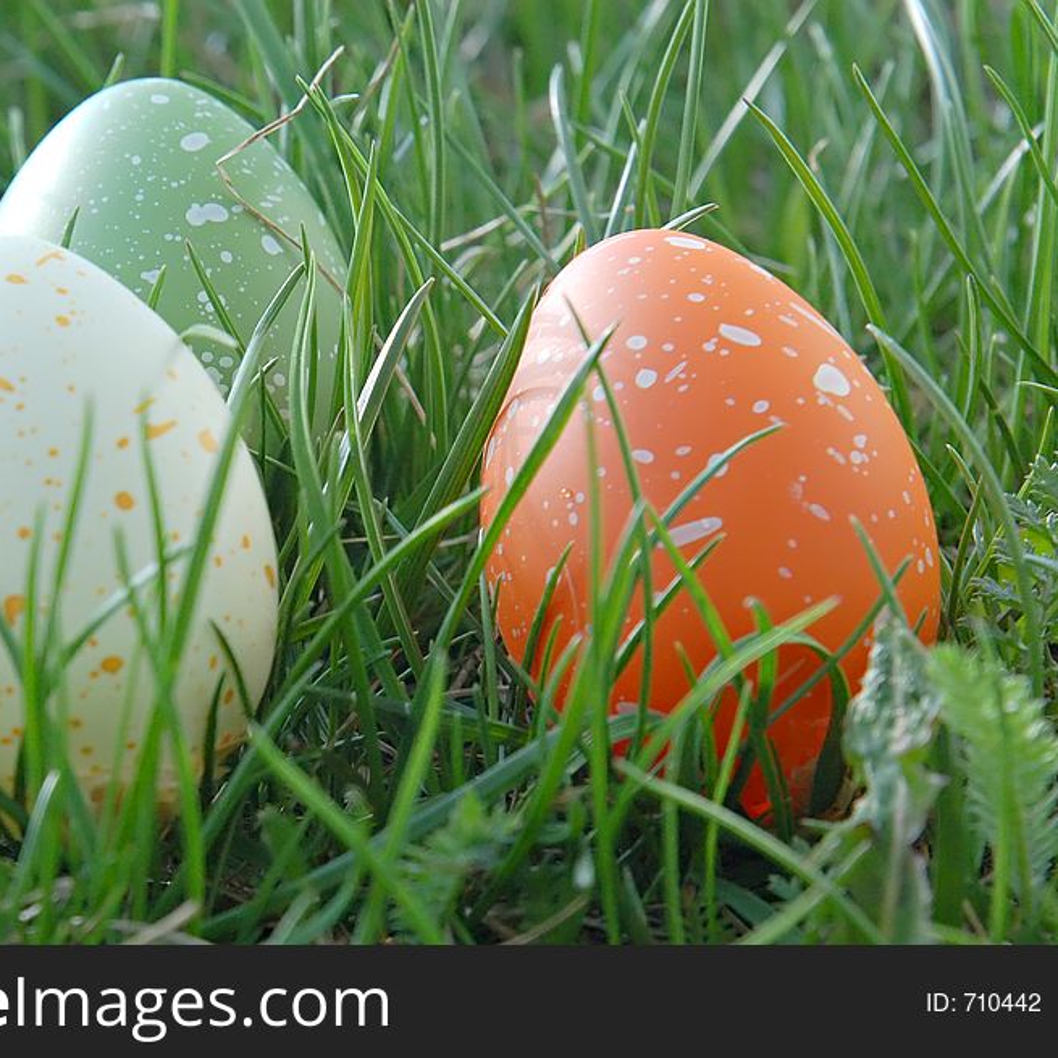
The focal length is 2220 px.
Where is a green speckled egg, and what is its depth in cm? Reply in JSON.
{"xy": [176, 204], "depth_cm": 25.4}
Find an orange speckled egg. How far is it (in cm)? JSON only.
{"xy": [753, 501], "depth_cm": 21.0}
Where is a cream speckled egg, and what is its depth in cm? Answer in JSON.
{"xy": [8, 498], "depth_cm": 19.9}
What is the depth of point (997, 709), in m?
0.183
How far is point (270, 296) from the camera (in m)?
0.256
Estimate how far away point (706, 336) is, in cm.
21.5
